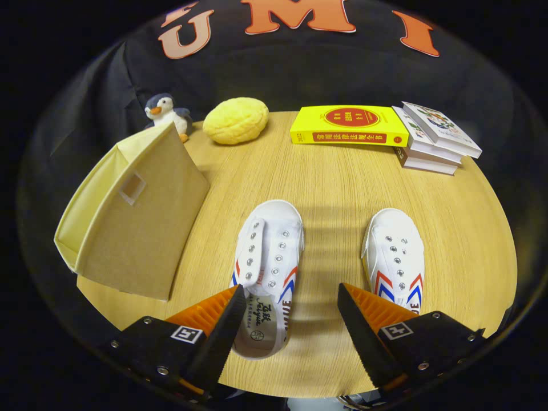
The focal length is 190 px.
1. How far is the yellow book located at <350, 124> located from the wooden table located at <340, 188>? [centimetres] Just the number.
18
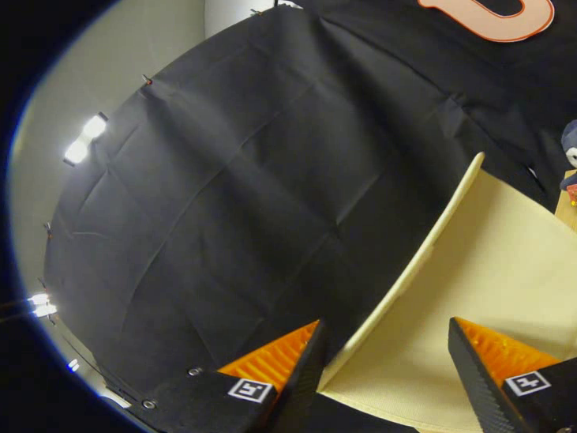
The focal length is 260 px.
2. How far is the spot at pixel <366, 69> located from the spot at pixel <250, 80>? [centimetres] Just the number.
38
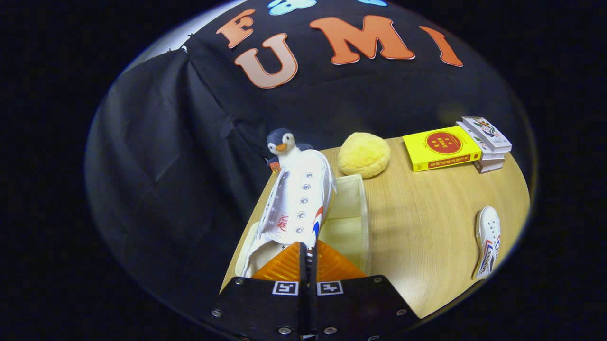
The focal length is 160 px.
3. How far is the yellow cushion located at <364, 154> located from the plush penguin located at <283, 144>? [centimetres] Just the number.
25
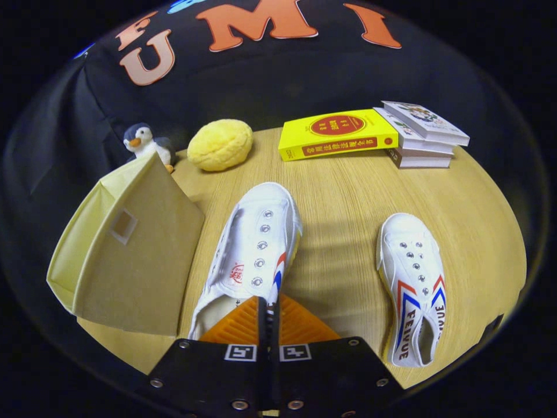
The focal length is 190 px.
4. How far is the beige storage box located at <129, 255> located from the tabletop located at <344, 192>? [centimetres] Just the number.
34
